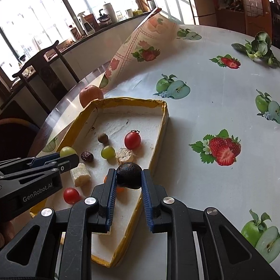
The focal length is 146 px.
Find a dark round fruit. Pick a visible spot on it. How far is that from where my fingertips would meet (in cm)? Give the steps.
Where the fingertips would meet: pixel (129, 175), depth ≈ 12.9 cm
Dark round fruit: pixel (129, 175), depth ≈ 11.8 cm
Forward = object depth - fingertip depth = 11.8 - 12.9 = -1.1 cm
Right of the fingertips ≈ 0.0 cm
Down from the fingertips ≈ -0.3 cm
Straight-line distance = sqrt(forward^2 + right^2 + down^2) = sqrt((-1.1)^2 + 0.0^2 + (-0.3)^2) = 1.1 cm
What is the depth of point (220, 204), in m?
0.16
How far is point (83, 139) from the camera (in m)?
0.33
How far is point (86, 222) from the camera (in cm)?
6.2
